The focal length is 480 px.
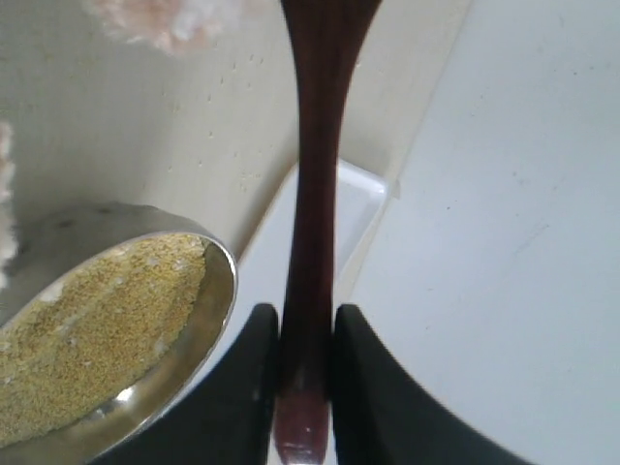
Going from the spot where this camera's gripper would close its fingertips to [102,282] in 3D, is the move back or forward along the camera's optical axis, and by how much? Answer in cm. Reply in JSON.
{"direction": "forward", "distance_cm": 10.9}

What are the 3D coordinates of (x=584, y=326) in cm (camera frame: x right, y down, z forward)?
(25.6, 10.6, 44.6)

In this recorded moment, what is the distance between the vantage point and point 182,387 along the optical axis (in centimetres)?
27.6

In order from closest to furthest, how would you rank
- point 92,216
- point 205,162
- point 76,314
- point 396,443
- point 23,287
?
point 396,443, point 23,287, point 92,216, point 76,314, point 205,162

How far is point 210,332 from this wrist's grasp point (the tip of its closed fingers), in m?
0.169

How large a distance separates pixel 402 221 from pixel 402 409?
0.487m

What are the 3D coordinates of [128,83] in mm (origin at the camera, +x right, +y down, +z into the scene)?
(-83, -60, 223)

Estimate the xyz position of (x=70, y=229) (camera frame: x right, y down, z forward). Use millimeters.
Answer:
(-94, 6, 191)

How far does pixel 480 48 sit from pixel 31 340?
0.426m

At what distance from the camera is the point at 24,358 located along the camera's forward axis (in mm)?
211

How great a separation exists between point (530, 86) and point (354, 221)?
0.686 ft

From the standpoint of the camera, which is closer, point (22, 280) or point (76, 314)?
point (22, 280)

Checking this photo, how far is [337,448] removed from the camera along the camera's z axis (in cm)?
10.3

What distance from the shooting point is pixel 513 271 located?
1.572 ft

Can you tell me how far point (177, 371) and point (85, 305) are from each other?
75 millimetres

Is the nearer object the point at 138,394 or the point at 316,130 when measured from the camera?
the point at 316,130

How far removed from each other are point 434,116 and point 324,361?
43.3 cm

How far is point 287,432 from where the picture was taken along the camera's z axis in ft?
0.343

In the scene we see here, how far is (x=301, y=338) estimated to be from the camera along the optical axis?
0.104 meters

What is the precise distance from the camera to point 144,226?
0.199 metres

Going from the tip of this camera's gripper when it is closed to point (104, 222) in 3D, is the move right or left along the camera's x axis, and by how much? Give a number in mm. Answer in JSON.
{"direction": "left", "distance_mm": 83}

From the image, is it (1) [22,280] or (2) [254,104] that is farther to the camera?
(2) [254,104]

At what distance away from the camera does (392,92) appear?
0.431 m

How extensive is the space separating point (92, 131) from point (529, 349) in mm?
454

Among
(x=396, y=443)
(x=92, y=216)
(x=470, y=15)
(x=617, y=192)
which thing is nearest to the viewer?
(x=396, y=443)

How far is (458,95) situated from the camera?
47.5 centimetres

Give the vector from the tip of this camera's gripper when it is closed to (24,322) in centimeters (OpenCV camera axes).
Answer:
(-12.1, 1.5, 8.6)
